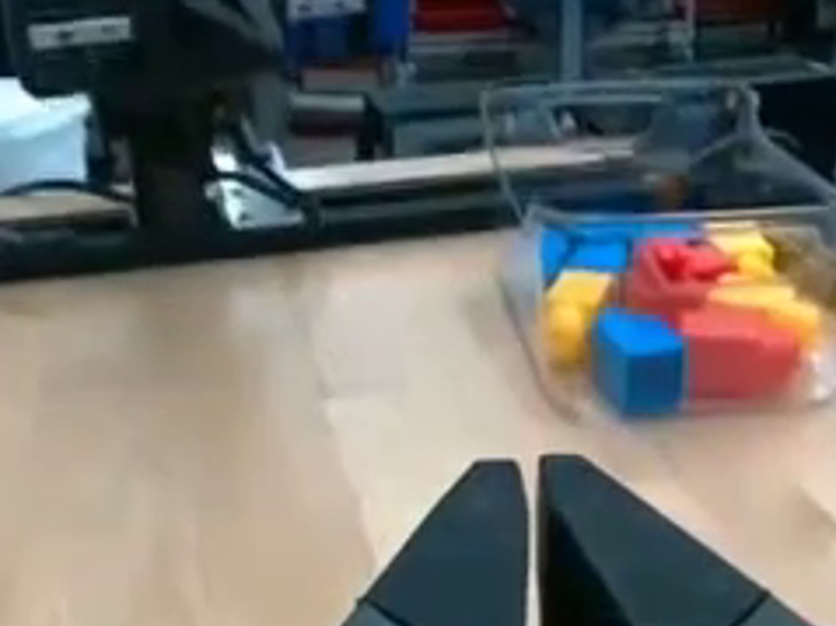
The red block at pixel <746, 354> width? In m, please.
0.054 metres
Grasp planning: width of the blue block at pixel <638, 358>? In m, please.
0.045 metres
